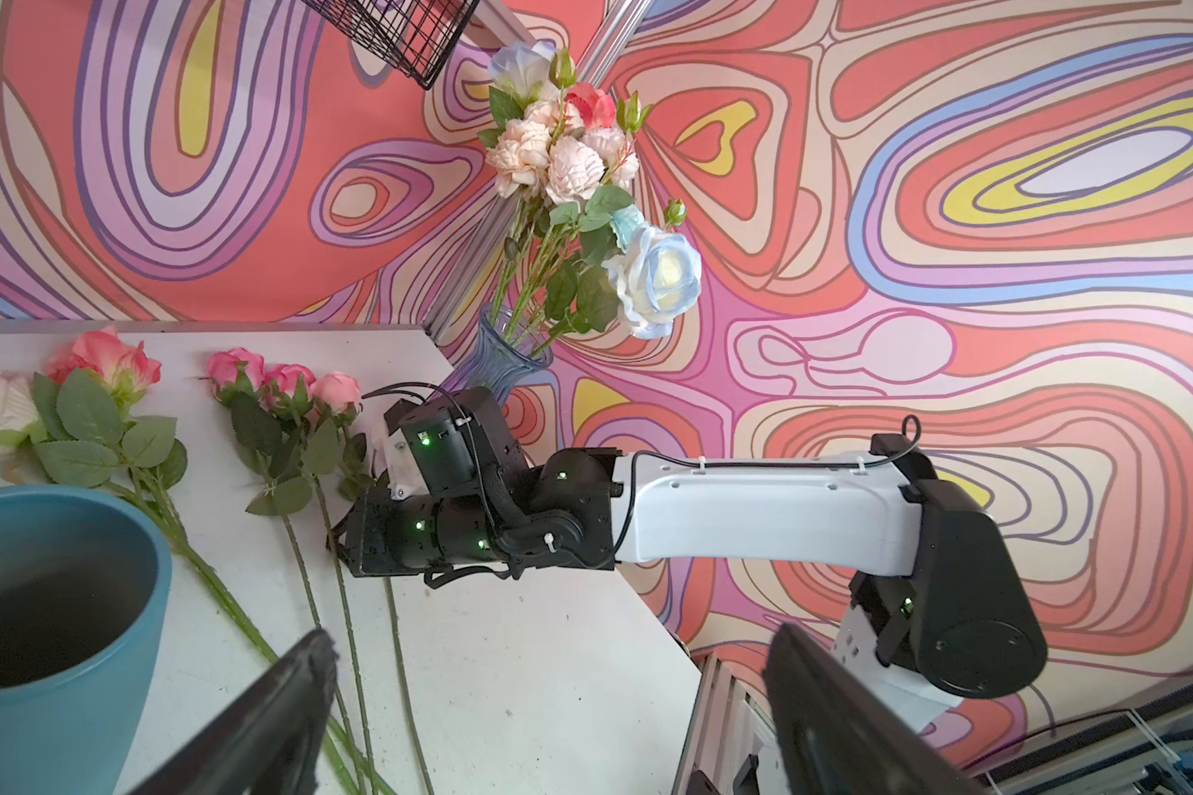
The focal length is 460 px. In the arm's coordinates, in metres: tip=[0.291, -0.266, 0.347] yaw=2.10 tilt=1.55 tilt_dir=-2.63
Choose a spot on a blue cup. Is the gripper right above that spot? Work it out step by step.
Blue cup: pixel (54, 563)
Going straight down, the gripper lands: below the picture
Error right in the picture ≈ -0.119 m
Error up in the picture ≈ 0.065 m
Picture right, in the arm's axes = (cos(yaw), sin(yaw)) = (cos(2.10), sin(2.10)) = (-0.505, 0.863)
Picture up, in the arm's axes = (-sin(yaw), cos(yaw)) = (-0.863, -0.505)
Move = error right × picture right + error up × picture up = -0.119 × (-0.505, 0.863) + 0.065 × (-0.863, -0.505) = (0.004, -0.136) m
Target = tip + move = (0.291, -0.266) + (0.004, -0.136) = (0.295, -0.402) m
Distance to move = √(0.004² + (-0.136)²) = 0.136 m
Lined up (within 0.02 m)? 0.136 ≥ 0.02, so no
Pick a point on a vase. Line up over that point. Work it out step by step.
Vase: pixel (499, 362)
Going straight down, the gripper lands: below the picture
Error right in the picture ≈ 0.033 m
Error up in the picture ≈ 0.403 m
Picture right, in the arm's axes = (cos(yaw), sin(yaw)) = (cos(2.10), sin(2.10)) = (-0.505, 0.863)
Picture up, in the arm's axes = (-sin(yaw), cos(yaw)) = (-0.863, -0.505)
Move = error right × picture right + error up × picture up = 0.033 × (-0.505, 0.863) + 0.403 × (-0.863, -0.505) = (-0.364, -0.175) m
Target = tip + move = (0.291, -0.266) + (-0.364, -0.175) = (-0.073, -0.441) m
Distance to move = √((-0.364)² + (-0.175)²) = 0.404 m
Lined up before the move (within 0.02 m)? 0.404 ≥ 0.02, so no
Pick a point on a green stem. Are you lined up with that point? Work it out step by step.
Green stem: pixel (408, 695)
Going straight down, the gripper lands: below the picture
Error right in the picture ≈ 0.093 m
Error up in the picture ≈ 0.182 m
Picture right, in the arm's axes = (cos(yaw), sin(yaw)) = (cos(2.10), sin(2.10)) = (-0.505, 0.863)
Picture up, in the arm's axes = (-sin(yaw), cos(yaw)) = (-0.863, -0.505)
Move = error right × picture right + error up × picture up = 0.093 × (-0.505, 0.863) + 0.182 × (-0.863, -0.505) = (-0.204, -0.012) m
Target = tip + move = (0.291, -0.266) + (-0.204, -0.012) = (0.087, -0.278) m
Distance to move = √((-0.204)² + (-0.012)²) = 0.204 m
Lined up (within 0.02 m)? 0.204 ≥ 0.02, so no
